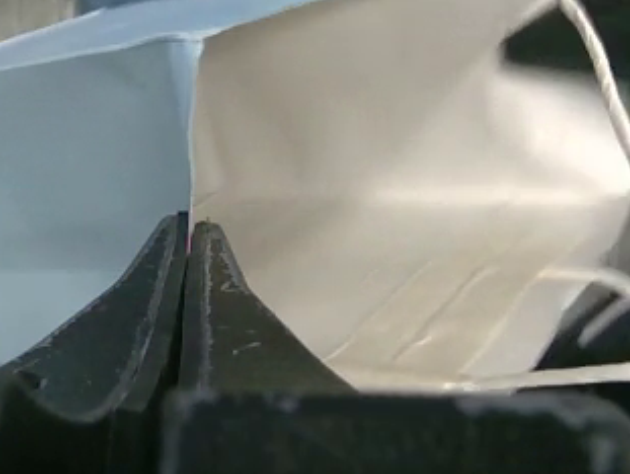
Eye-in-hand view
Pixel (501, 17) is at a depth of 29.1 centimeters.
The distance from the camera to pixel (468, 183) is 31.4 centimeters.
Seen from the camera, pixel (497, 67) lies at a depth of 30.2 centimeters.
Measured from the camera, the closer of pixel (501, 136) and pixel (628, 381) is pixel (501, 136).
